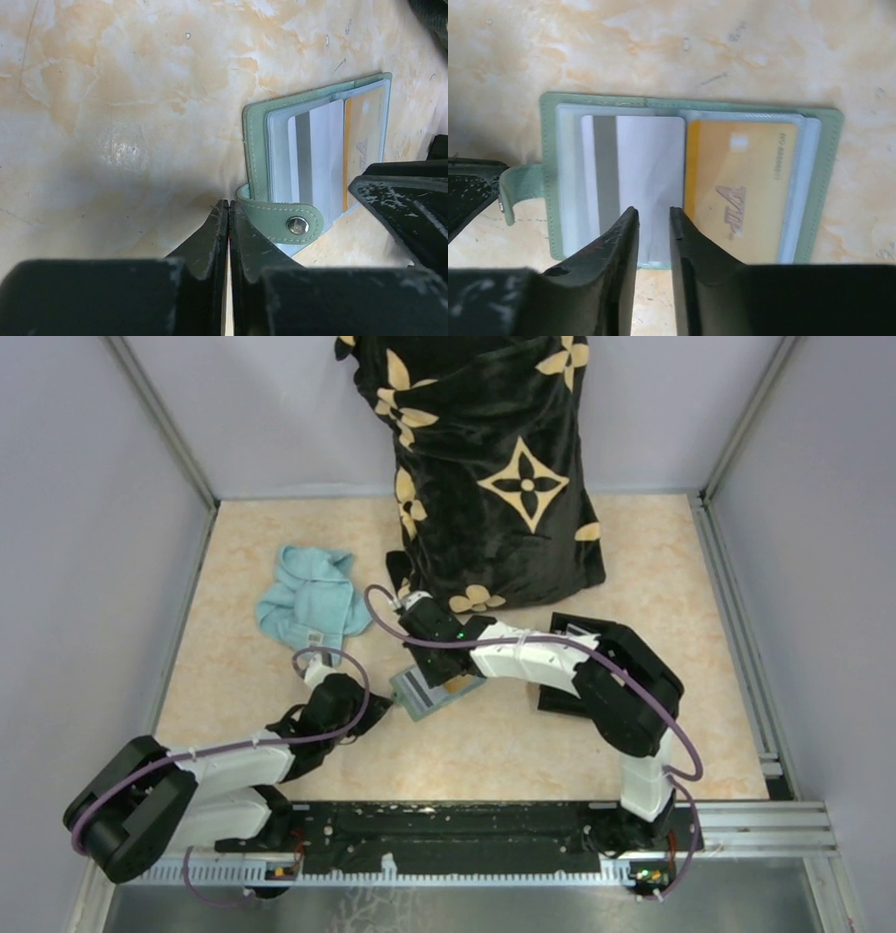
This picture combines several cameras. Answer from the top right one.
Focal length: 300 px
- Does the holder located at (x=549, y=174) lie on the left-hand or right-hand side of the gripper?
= left
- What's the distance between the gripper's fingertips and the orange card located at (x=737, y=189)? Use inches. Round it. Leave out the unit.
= 2
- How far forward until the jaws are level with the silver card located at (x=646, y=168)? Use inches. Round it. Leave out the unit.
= 1
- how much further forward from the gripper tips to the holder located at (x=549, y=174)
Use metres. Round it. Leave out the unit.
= 0.03
